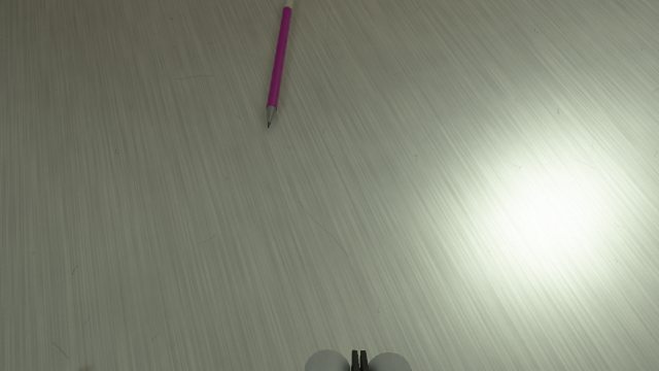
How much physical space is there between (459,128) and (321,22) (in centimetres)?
14.1

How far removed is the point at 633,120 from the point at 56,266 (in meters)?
0.371

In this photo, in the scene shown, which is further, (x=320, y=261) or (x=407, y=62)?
(x=407, y=62)

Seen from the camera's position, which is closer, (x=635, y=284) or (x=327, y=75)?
(x=635, y=284)

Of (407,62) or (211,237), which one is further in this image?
(407,62)

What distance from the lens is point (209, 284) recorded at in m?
0.246

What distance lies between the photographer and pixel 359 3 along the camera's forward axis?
368 mm

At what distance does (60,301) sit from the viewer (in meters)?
0.242

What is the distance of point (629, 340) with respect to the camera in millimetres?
229

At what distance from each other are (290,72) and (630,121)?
0.234 metres

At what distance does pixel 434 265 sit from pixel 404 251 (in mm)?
18

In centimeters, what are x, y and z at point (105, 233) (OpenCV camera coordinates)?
(-13.0, 2.8, 26.3)

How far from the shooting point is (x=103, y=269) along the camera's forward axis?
25.2cm

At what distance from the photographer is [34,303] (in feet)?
0.794

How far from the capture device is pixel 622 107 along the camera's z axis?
1.012 feet

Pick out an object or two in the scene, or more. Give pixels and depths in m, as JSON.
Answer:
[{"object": "pen", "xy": [279, 61], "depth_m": 0.324}]

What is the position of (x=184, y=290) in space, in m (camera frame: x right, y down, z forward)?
(-0.078, 0.057, 0.245)

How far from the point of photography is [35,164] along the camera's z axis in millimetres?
289
